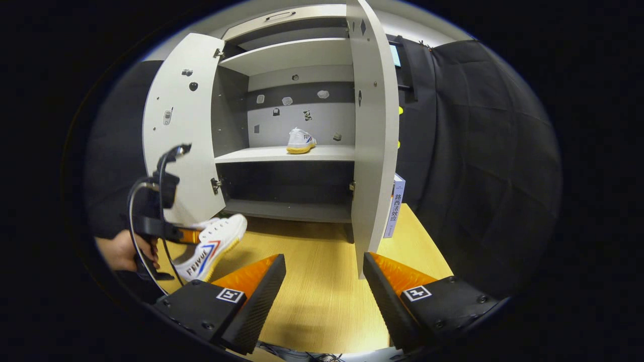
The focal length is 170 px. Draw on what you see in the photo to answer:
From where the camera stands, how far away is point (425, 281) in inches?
2.78

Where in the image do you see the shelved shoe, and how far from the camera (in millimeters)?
[300,140], 414 millimeters

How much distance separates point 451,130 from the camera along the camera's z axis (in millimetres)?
648

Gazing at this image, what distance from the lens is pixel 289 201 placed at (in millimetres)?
570

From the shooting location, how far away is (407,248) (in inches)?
17.92

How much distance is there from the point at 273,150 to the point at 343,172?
342mm

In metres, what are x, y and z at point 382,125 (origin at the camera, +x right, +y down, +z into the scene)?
(0.066, -0.075, 0.157)

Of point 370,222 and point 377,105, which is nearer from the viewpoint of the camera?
point 377,105

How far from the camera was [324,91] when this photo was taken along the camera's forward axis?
22.38 inches

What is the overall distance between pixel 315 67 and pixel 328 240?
31.65 inches

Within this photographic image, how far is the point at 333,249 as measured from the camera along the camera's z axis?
0.488 meters

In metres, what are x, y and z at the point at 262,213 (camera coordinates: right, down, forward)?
(-0.194, 0.103, 0.487)

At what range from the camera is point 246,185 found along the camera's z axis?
69.6 cm

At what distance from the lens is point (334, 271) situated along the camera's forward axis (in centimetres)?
39.4

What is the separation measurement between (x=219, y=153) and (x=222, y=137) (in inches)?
2.86

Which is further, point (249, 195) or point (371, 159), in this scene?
point (249, 195)

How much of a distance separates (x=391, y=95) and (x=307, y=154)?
300 mm
